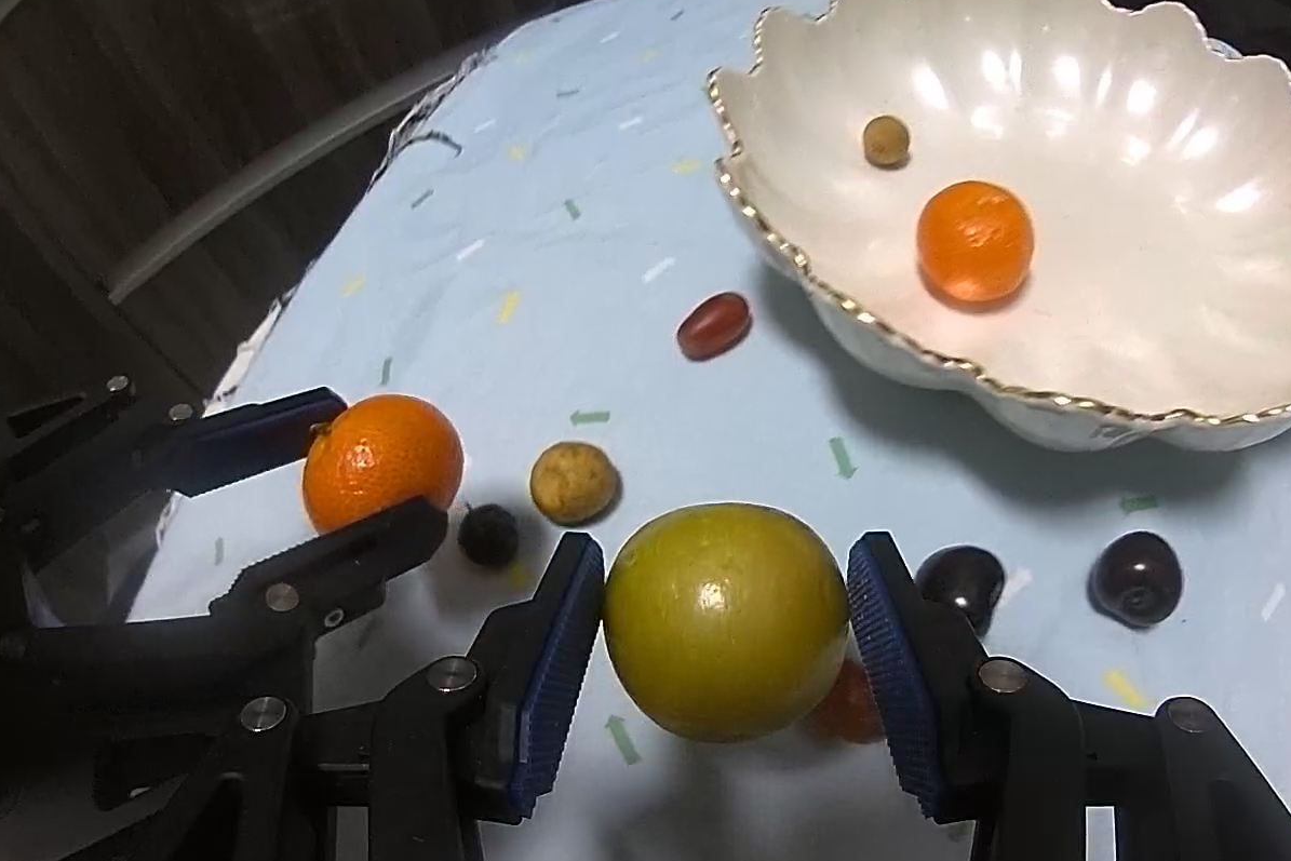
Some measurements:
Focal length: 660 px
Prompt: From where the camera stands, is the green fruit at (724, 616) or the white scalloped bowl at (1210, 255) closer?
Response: It's the green fruit.

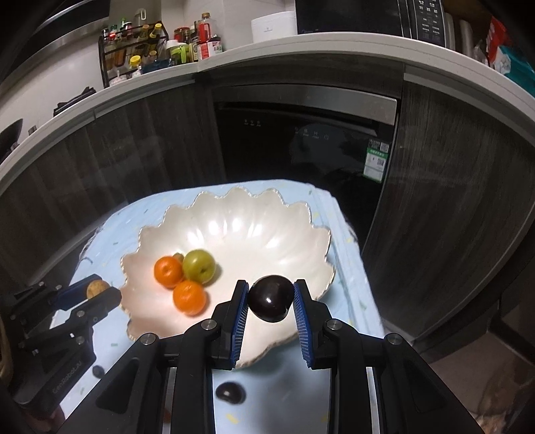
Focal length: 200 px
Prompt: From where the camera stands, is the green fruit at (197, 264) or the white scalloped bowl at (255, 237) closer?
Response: It's the green fruit.

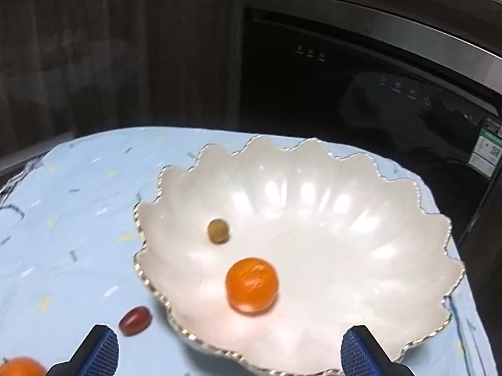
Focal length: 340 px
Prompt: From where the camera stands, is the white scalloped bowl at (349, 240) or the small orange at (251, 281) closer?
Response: It's the small orange.

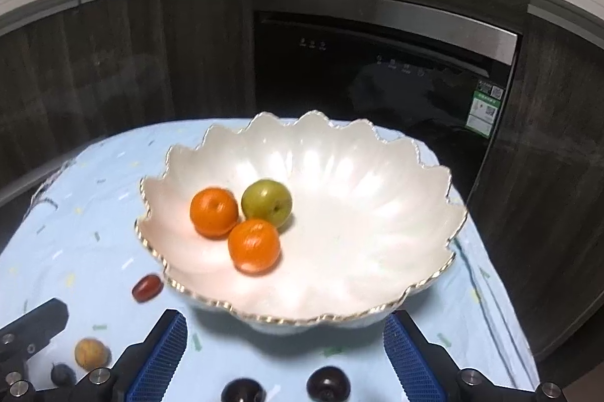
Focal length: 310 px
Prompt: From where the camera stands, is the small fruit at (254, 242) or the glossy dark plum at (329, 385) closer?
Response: It's the glossy dark plum.

